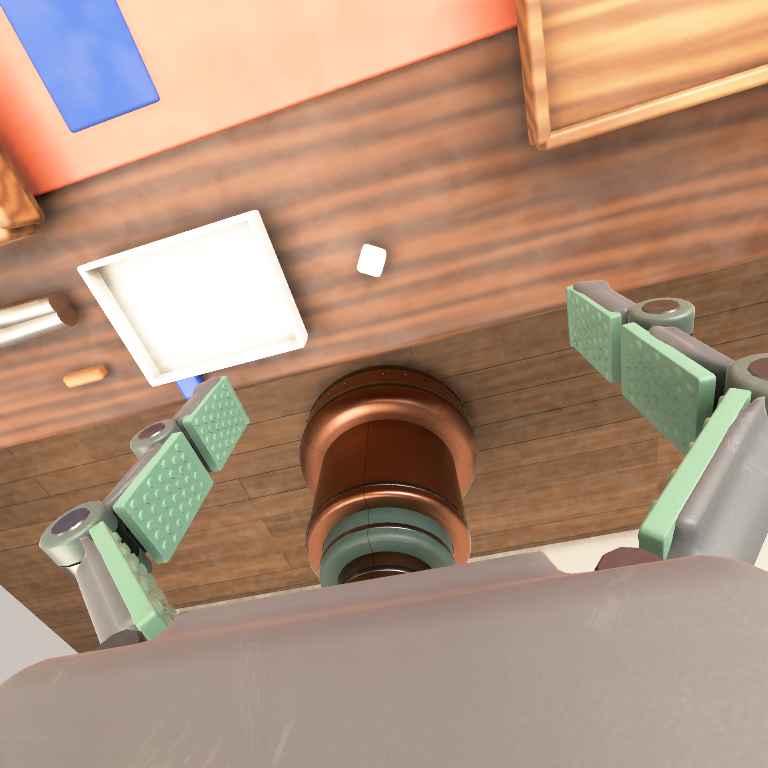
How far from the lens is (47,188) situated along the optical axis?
0.347 m

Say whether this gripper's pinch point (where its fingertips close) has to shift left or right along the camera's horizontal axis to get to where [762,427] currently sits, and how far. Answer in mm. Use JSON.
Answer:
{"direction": "right", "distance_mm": 68}

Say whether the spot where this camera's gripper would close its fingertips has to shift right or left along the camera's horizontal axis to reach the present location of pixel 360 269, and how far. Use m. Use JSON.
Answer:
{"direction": "left", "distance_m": 0.024}

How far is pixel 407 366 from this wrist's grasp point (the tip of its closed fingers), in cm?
106.8

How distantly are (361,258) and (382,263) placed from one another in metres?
0.018

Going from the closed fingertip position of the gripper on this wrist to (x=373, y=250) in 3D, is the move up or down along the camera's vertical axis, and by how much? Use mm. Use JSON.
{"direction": "up", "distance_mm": 104}

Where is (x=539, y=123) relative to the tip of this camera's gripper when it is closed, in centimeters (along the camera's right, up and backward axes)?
(10.4, 17.1, -11.9)

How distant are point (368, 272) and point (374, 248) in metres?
0.021

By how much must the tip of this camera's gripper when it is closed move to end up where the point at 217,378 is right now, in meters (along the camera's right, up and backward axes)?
(-0.072, -0.008, -0.001)

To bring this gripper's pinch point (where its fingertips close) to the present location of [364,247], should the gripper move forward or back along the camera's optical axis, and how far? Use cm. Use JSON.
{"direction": "forward", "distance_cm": 18.4}

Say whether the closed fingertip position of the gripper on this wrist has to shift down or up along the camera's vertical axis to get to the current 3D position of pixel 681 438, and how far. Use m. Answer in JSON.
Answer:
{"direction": "down", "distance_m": 0.023}

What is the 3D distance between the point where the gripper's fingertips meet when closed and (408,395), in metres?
0.915

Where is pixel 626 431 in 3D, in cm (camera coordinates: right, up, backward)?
(78.0, -15.3, -133.9)

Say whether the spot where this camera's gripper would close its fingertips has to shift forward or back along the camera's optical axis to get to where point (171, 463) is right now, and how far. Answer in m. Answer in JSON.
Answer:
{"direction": "back", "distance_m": 0.038}

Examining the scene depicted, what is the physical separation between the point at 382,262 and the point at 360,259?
0.062 ft

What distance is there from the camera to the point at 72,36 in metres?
0.296

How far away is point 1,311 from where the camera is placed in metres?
0.382

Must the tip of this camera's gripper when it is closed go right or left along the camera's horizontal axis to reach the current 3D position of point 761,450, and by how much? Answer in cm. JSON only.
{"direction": "right", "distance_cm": 6.5}

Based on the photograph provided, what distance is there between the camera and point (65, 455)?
141.7cm

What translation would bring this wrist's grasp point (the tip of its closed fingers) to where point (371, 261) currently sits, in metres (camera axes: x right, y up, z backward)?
(-0.015, 0.095, -0.186)
